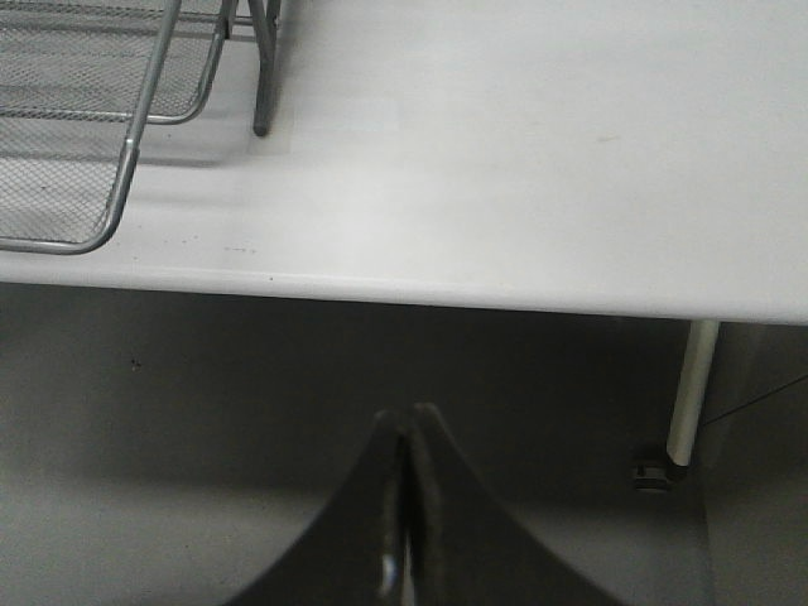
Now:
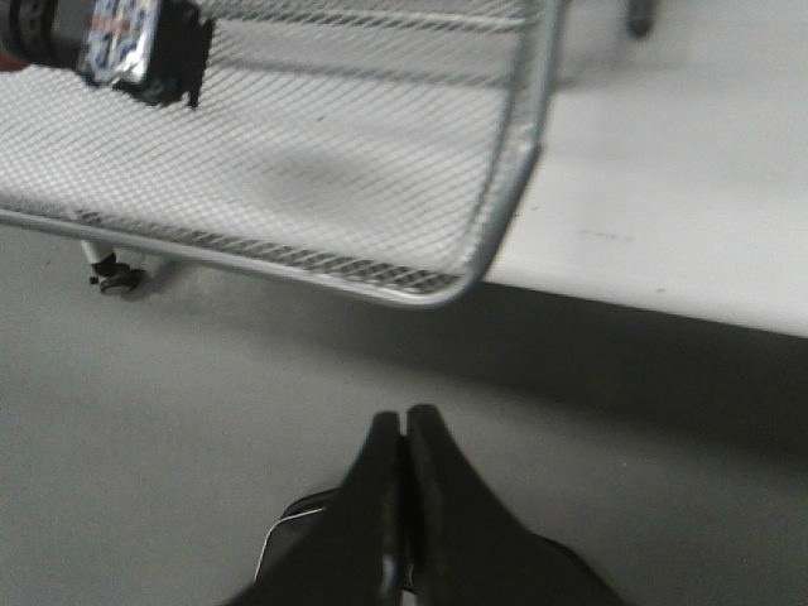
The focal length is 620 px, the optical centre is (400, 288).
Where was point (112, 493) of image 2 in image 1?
out of view
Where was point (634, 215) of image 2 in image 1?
[256, 238]
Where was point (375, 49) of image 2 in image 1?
[84, 139]
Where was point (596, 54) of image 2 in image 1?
[235, 146]
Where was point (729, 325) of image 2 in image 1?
[313, 300]
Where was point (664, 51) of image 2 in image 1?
[275, 146]
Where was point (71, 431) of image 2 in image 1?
out of view
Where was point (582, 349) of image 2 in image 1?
[330, 436]
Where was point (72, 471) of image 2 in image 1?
out of view
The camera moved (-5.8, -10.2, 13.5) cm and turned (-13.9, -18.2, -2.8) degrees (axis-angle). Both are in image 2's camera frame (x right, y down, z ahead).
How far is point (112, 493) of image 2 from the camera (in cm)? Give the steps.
In image 1: out of view, so can't triangulate
Depth by eye: about 115.1 cm
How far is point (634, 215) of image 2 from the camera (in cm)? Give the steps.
In image 1: (256, 238)
Lens distortion: small
Corrected for the turn = (256, 238) rotated by (13.9, 18.2, 2.8) degrees = (461, 80)
Parallax in x = 461 - 634 = -173 px
Pixels from centre = 461 - 400 = 61 px
Depth = (focal length * move right - pixels from centre * move ahead) / parallax = (620 * (-5.8) - 61 * 13.5) / (-173) = (-3596 - 823.5) / (-173) = -4419.5 / (-173) = 25.5 cm
